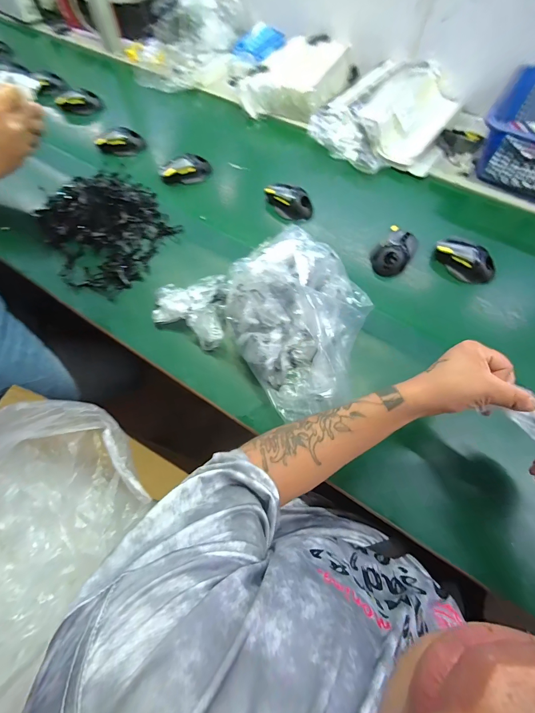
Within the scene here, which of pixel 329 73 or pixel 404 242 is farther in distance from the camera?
pixel 329 73

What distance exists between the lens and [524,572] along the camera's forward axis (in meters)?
0.418

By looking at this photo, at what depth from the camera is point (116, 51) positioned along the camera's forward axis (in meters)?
0.934

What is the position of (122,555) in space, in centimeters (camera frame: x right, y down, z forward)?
(-11.1, 15.1, 24.4)

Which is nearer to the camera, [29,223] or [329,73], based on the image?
[29,223]

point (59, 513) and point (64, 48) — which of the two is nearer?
point (59, 513)

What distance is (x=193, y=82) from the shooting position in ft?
2.842

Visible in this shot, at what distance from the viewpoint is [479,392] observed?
0.345 metres

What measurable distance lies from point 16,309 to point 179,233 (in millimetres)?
530

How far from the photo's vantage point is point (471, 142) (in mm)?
692

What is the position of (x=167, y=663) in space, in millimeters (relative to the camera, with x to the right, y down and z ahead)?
(-46, 141, 147)

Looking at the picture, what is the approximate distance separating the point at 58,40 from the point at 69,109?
16.85 inches

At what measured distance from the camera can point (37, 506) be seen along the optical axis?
549mm

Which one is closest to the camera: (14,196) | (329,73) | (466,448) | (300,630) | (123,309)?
(300,630)

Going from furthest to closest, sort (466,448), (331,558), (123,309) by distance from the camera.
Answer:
1. (123,309)
2. (466,448)
3. (331,558)

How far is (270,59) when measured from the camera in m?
0.823

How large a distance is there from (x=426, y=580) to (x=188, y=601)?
1.056 feet

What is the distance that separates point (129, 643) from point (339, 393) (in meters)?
0.415

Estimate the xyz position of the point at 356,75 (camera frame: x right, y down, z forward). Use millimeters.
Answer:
(241, -764, 871)

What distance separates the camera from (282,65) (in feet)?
2.683

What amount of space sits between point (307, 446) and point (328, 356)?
20.0 cm

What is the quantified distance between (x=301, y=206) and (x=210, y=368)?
389 millimetres

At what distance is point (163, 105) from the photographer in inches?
37.56
